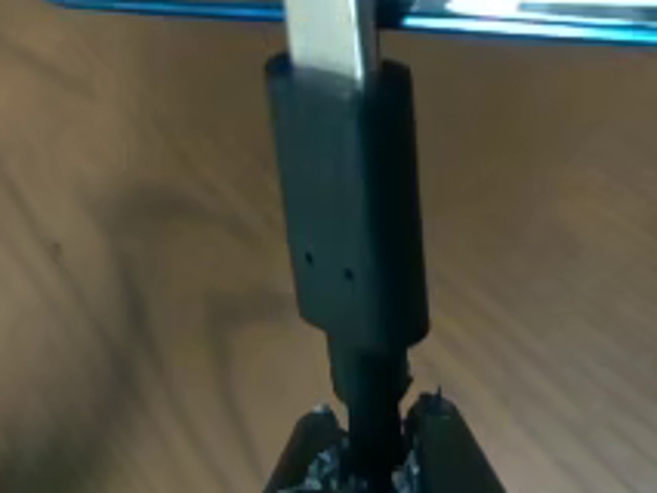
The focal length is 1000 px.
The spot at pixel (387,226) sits 89 mm from the camera.
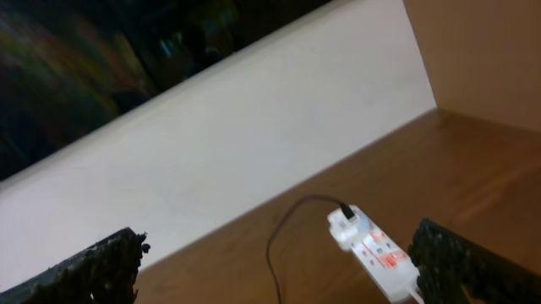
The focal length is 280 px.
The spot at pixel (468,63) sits 607 mm from the camera.
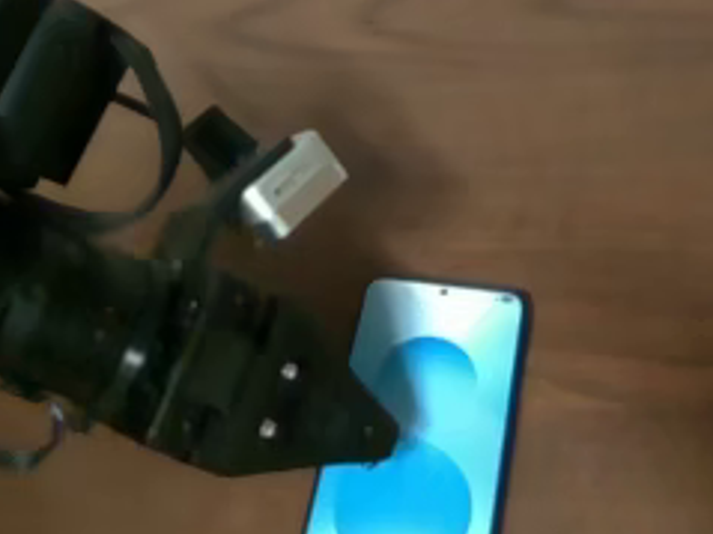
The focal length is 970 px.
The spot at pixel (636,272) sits 437 mm from the camera.
